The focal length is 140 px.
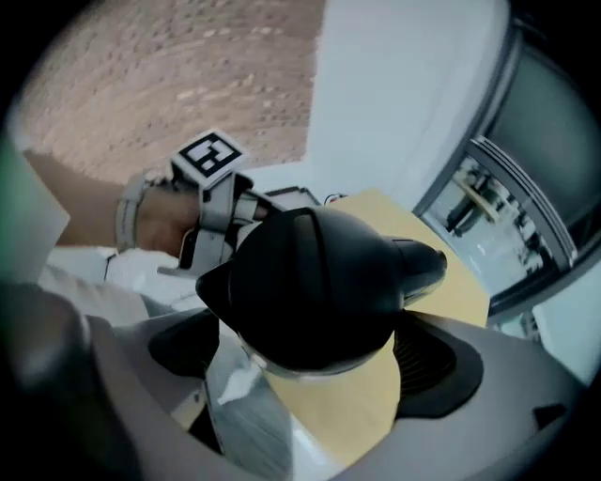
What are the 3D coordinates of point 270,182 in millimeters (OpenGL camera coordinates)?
(-315, 607, -1423)

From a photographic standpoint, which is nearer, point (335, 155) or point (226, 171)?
point (226, 171)

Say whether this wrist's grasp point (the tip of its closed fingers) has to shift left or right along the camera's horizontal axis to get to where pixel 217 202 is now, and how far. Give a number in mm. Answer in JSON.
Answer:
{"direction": "left", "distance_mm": 71}

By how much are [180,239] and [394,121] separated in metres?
0.887

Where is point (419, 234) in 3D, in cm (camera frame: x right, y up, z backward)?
(37.4, 1.9, -37.4)

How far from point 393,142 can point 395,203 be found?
38.3 cm

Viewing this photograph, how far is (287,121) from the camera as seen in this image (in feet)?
3.362

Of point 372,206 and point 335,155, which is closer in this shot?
point 372,206

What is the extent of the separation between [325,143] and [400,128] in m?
0.641

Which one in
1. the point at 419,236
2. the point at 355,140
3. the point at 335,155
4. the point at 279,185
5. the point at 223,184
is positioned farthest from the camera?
the point at 279,185

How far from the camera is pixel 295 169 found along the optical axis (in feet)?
4.663

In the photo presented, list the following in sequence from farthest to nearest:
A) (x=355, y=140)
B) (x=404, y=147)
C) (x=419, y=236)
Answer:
(x=355, y=140) > (x=404, y=147) > (x=419, y=236)

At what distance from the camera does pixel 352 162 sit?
841 mm

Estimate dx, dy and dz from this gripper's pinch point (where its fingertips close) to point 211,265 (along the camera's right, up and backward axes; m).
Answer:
(-0.082, 0.028, -0.021)

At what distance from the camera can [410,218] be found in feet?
1.344

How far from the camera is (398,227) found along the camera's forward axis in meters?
0.385

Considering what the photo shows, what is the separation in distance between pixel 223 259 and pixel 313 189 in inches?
55.88

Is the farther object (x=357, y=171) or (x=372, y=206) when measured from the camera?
(x=357, y=171)

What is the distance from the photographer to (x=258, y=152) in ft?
3.776

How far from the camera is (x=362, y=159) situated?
75.8cm

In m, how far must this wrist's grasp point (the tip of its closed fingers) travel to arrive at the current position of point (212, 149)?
0.172

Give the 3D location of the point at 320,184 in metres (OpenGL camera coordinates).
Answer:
(0.186, 0.523, -1.278)

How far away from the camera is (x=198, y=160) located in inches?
4.46

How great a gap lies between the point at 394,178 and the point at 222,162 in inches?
31.25

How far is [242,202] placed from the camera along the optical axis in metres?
0.144

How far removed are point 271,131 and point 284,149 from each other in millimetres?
219
